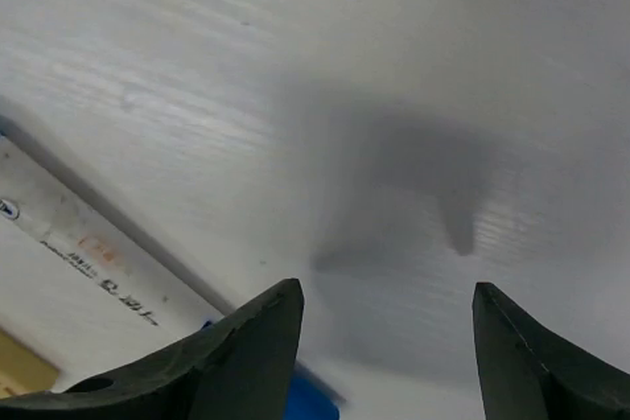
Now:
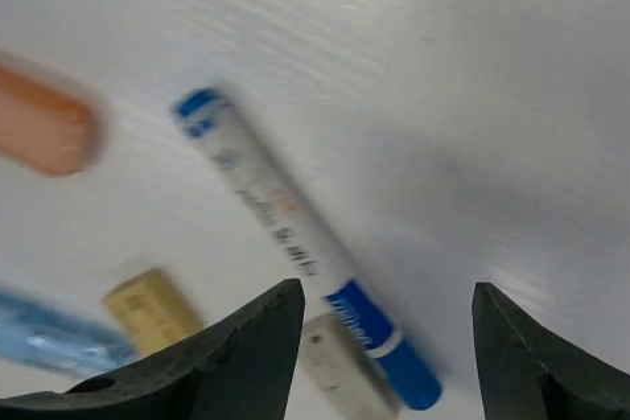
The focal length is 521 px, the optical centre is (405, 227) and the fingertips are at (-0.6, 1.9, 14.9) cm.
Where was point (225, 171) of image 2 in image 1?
[14, 221]
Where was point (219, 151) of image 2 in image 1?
out of view
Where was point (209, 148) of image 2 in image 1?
out of view
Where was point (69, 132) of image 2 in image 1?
out of view
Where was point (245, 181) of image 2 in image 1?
[42, 231]
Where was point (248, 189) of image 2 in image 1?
[47, 240]
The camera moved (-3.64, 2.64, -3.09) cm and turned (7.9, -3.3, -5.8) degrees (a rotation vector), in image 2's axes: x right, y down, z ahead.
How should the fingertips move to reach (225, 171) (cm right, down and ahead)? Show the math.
Same point in image 1: (14, 221)
Lens distortion: small
Without the rotation = (14, 221) rotated by (-7.9, 3.3, 5.8) degrees = (57, 255)
Disparity in x = 57 - 225 = -168 px
Pixels from centre = 57 - 405 = -348 px
Depth = (focal length * move right - pixels from centre * move ahead) / disparity = (521 * (-3.64) - (-348) * (-3.09)) / (-168) = (-1896.44 - 1075.32) / (-168) = -2971.76 / (-168) = 17.7 cm
Right of the camera = (x - centre x) * depth / focal length = (225 - 405) * 17.7 / 521 = -6.1 cm
Down from the camera = (y - centre y) * depth / focal length = (171 - 227) * 17.7 / 521 = -1.9 cm
Offset = (right, down, depth) - fingertips = (-6.1, -1.9, 17.7) - (-0.6, 1.9, 14.9) = (-5.5, -3.8, 2.8) cm
Would closing now pinch that exact spot? no
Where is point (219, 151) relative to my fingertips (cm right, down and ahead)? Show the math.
Same point in image 1: out of view, so can't triangulate
Depth ≈ 16.9 cm
Right of the camera = (x - centre x) * depth / focal length = (219 - 405) * 16.9 / 521 = -6.0 cm
Down from the camera = (y - centre y) * depth / focal length = (151 - 227) * 16.9 / 521 = -2.5 cm
Offset = (right, down, depth) - fingertips = (-6.0, -2.5, 16.9) - (-0.6, 1.9, 14.9) = (-5.4, -4.4, 2.0) cm
Would closing now pinch that exact spot? no
